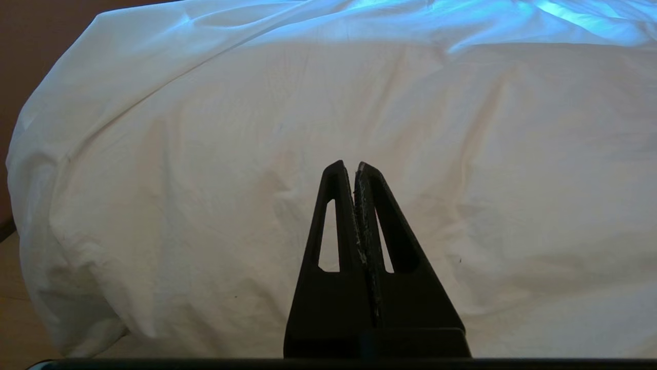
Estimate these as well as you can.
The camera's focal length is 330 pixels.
Q1. quick q: point (224,21) farther from cam than point (258,97)? True or false?
A1. True.

Q2. Judge whether point (230,287) lies more than 13 centimeters away from the camera. True or false?
A2. True.

Q3. What's the camera's distance to point (490,259) in cm?
A3. 27.7

Q4. Report the depth value at point (449,163). Use cm.
A4. 30.4

Q5. What depth does the camera see point (538,314) at in cm?
A5. 27.0

Q6. Estimate the camera's range to point (25,255). Use cm.
A6. 34.9

Q7. Point (224,21) to point (25,255), how far in cm?
A7. 37.9

